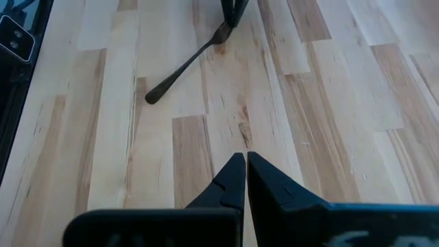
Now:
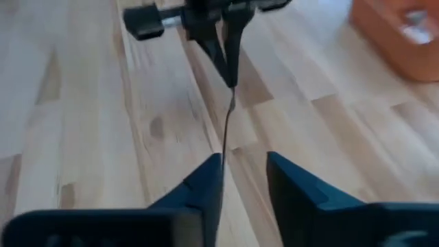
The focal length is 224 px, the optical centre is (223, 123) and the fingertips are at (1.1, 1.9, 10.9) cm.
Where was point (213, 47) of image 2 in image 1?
out of view
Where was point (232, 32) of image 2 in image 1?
out of view
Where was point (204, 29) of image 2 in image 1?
out of view
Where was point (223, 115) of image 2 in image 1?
[281, 44]
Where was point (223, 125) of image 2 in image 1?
[280, 52]
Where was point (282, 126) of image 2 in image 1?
[336, 64]
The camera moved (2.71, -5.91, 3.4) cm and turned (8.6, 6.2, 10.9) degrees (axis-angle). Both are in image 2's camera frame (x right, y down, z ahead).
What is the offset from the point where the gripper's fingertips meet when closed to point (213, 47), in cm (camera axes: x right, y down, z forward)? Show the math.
Match in image 1: out of view, so can't triangulate
Depth by eye ≈ 23.8 cm
Right of the camera = (x - centre x) * depth / focal length = (213 - 223) * 23.8 / 224 = -1.1 cm
Down from the camera = (y - centre y) * depth / focal length = (47 - 123) * 23.8 / 224 = -8.1 cm
Offset = (right, down, depth) - fingertips = (-1.1, -8.1, 23.8) - (1.1, 1.9, 10.9) = (-2.2, -10.0, 12.9) cm
Between the fingers? no
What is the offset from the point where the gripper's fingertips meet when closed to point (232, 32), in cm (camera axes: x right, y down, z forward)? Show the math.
Match in image 1: out of view, so can't triangulate
Depth by eye ≈ 23.5 cm
Right of the camera = (x - centre x) * depth / focal length = (232 - 223) * 23.5 / 224 = 0.9 cm
Down from the camera = (y - centre y) * depth / focal length = (32 - 123) * 23.5 / 224 = -9.5 cm
Offset = (right, down, depth) - fingertips = (0.9, -9.5, 23.5) - (1.1, 1.9, 10.9) = (-0.2, -11.4, 12.6) cm
Between the fingers? no
